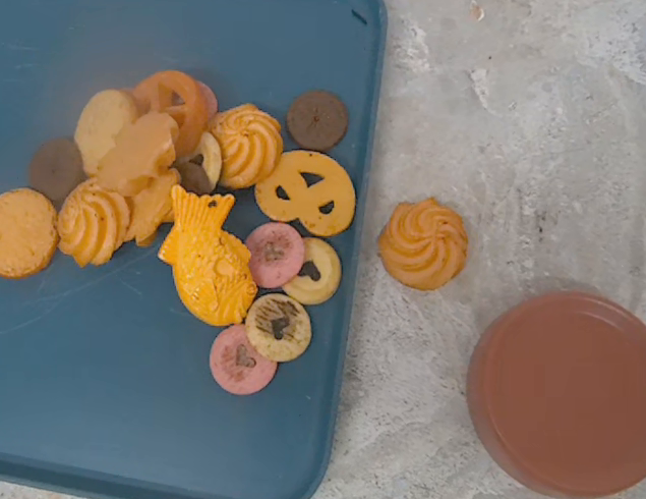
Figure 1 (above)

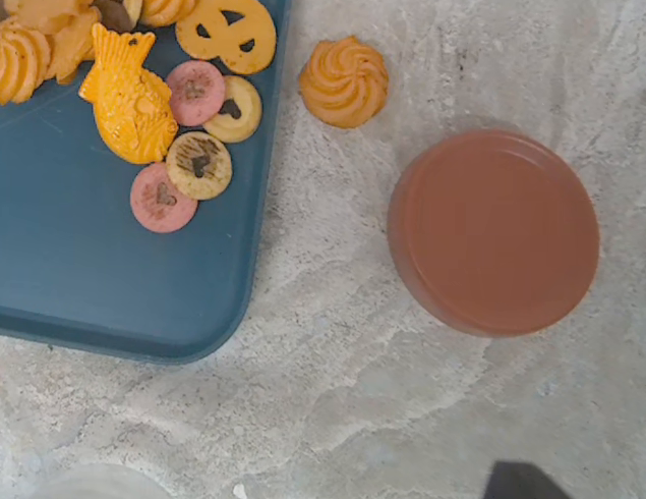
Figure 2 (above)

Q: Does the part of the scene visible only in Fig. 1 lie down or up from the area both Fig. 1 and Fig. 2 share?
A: up
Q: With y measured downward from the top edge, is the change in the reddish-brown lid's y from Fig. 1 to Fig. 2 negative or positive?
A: negative
